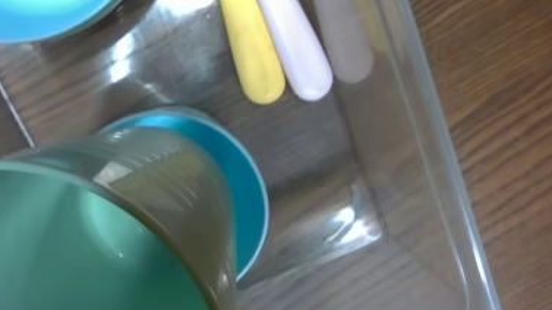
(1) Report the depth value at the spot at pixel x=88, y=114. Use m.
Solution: 0.244 m
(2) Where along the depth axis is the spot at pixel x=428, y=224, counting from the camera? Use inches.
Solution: 11.0 in
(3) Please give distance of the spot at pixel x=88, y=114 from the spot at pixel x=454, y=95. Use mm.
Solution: 195 mm
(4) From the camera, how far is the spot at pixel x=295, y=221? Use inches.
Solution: 10.7 in
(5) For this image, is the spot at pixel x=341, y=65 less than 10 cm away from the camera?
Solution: no
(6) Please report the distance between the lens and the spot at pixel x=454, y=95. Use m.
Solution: 0.264 m
